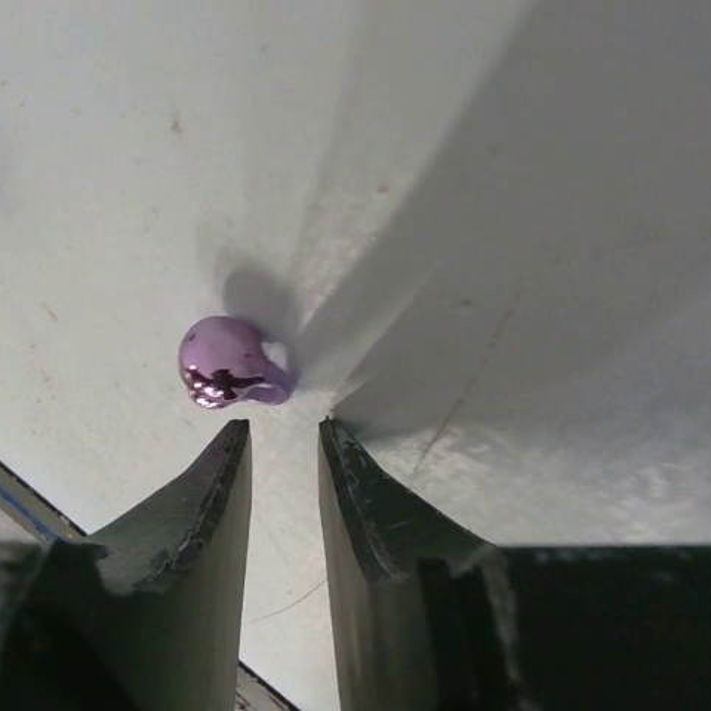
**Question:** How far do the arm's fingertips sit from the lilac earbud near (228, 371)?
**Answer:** Something like 24 millimetres.

